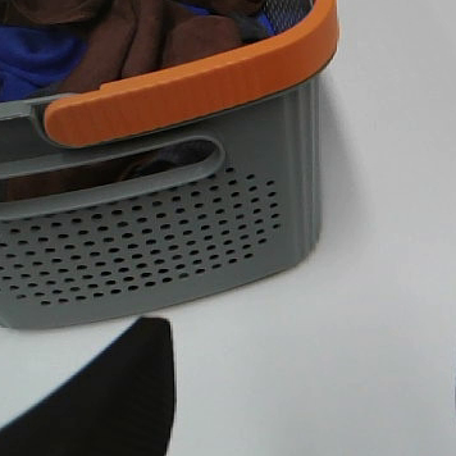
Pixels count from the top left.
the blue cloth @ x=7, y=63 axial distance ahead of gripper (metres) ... 0.359
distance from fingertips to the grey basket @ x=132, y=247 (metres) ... 0.255
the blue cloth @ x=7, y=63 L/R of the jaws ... left
